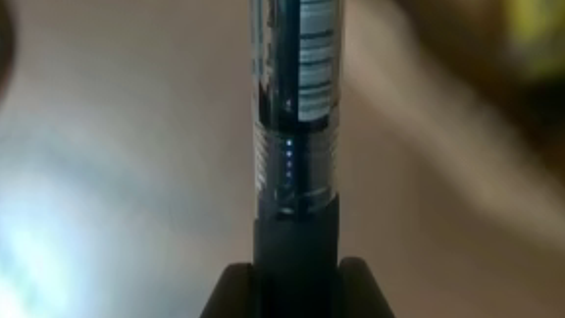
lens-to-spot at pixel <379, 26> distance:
0.247 meters
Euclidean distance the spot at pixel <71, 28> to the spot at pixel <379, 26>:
0.121 meters
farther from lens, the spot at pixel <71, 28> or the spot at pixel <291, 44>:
the spot at pixel <71, 28>
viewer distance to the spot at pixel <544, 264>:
0.259 meters
